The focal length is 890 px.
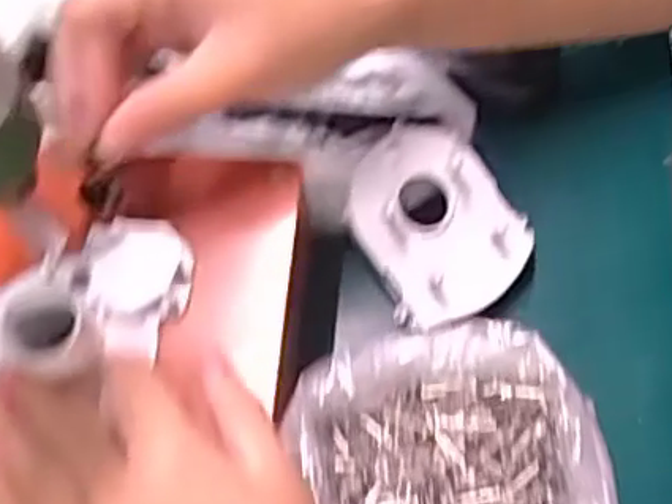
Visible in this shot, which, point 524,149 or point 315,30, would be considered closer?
point 315,30

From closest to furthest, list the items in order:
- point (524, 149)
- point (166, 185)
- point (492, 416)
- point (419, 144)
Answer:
point (492, 416)
point (166, 185)
point (419, 144)
point (524, 149)

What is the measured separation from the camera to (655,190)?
1.412ft

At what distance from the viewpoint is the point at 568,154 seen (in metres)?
0.43

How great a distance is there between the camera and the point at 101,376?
0.999ft

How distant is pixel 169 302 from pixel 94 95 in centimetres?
7.6

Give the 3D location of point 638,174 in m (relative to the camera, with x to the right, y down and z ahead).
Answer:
(0.149, -0.038, 0.431)

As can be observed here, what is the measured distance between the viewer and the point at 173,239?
33.7cm

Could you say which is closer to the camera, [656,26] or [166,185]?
[166,185]

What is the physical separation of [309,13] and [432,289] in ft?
0.42

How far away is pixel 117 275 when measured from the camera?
1.090ft

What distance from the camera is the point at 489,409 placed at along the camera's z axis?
0.30 metres

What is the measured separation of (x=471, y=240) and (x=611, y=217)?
0.09 metres

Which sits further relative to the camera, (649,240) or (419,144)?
(649,240)

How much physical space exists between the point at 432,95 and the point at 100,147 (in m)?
0.16

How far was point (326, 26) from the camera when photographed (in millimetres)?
319

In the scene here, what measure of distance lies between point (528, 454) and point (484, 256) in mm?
118

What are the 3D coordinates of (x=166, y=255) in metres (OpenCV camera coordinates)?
(-0.061, 0.001, 0.334)

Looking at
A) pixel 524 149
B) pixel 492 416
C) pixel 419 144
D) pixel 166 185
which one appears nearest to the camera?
pixel 492 416

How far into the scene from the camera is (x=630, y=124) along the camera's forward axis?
426 mm

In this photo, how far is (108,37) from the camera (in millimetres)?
302

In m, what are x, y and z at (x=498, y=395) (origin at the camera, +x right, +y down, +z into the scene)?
(0.057, 0.050, 0.304)

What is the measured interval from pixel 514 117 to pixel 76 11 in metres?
0.22
